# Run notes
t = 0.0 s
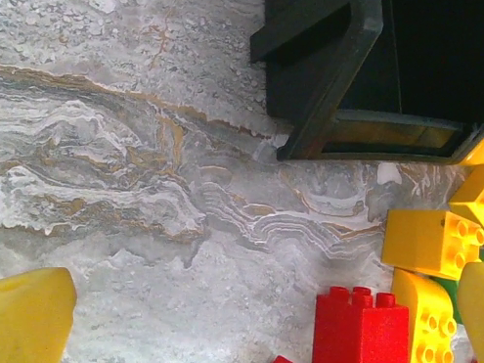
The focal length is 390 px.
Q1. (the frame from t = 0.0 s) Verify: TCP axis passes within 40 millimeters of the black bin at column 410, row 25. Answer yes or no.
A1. No.

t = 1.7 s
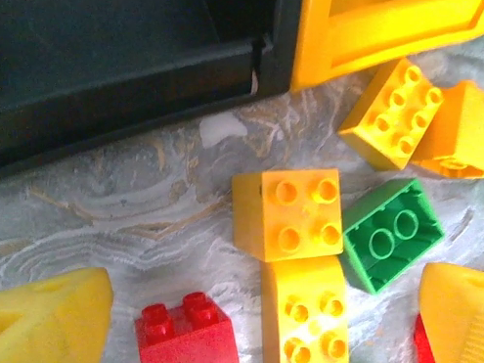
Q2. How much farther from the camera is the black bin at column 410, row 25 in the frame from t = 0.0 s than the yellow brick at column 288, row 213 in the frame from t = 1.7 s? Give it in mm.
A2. 103 millimeters.

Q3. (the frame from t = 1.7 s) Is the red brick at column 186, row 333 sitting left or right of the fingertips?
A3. Left.

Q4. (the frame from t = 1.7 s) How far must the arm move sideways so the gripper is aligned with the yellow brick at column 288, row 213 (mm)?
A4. Right: 9 millimeters.

